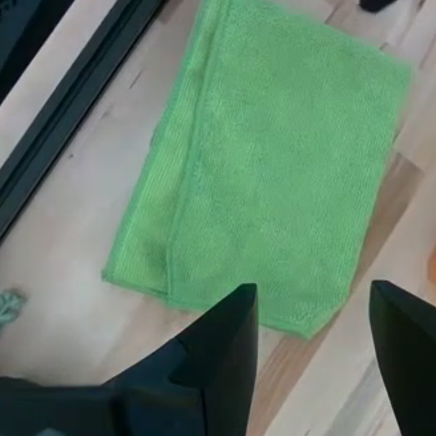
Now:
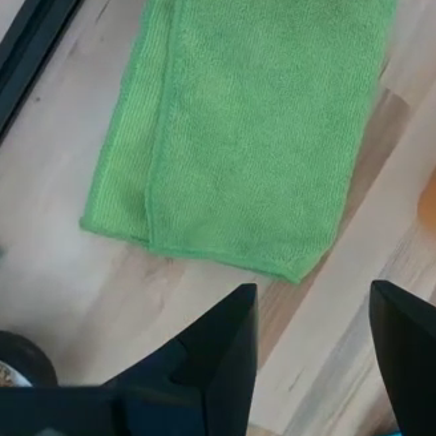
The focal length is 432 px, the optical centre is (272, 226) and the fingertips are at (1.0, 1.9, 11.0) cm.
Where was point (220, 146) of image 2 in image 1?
[240, 205]
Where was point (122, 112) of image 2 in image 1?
[150, 171]
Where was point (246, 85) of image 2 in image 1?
[267, 149]
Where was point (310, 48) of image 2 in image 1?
[328, 116]
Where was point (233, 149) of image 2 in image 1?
[252, 208]
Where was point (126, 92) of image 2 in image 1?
[155, 153]
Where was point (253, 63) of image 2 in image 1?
[274, 128]
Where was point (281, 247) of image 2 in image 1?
[294, 304]
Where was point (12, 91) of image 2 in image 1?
[49, 149]
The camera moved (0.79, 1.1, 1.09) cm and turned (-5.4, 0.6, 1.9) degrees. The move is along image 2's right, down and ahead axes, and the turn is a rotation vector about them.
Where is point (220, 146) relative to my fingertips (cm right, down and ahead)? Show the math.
In image 1: (240, 205)
Lens distortion: small
Without the rotation = (240, 205) rotated by (5.4, -0.6, -1.9) degrees = (234, 165)
Parallax in y = 165 - 146 = 19 px
Pixels from centre = 165 - 226 = -61 px
Depth = (focal length * move down - pixels from centre * move ahead) / parallax = (432 * 1.1 - (-61) * 1.09) / 19 = (475.2 - (-66.49)) / 19 = 541.69 / 19 = 28.5 cm
Right of the camera = (x - centre x) * depth / focal length = (220 - 272) * 28.5 / 432 = -3.4 cm
Down from the camera = (y - centre y) * depth / focal length = (146 - 226) * 28.5 / 432 = -5.3 cm
Offset = (right, down, depth) - fingertips = (-3.4, -5.3, 28.5) - (1.0, 1.9, 11.0) = (-4.4, -7.2, 17.5) cm
Would closing now pinch that exact spot? no
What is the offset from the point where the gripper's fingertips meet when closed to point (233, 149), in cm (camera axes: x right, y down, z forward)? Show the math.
In image 1: (252, 208)
Lens distortion: small
Without the rotation = (252, 208) rotated by (5.4, -0.6, -1.9) degrees = (246, 168)
Parallax in y = 168 - 149 = 19 px
Pixels from centre = 168 - 226 = -58 px
Depth = (focal length * move down - pixels from centre * move ahead) / parallax = (432 * 1.1 - (-58) * 1.09) / 19 = (475.2 - (-63.22)) / 19 = 538.42 / 19 = 28.3 cm
Right of the camera = (x - centre x) * depth / focal length = (233 - 272) * 28.3 / 432 = -2.6 cm
Down from the camera = (y - centre y) * depth / focal length = (149 - 226) * 28.3 / 432 = -5.0 cm
Offset = (right, down, depth) - fingertips = (-2.6, -5.0, 28.3) - (1.0, 1.9, 11.0) = (-3.6, -6.9, 17.3) cm
Would closing now pinch that exact spot? no
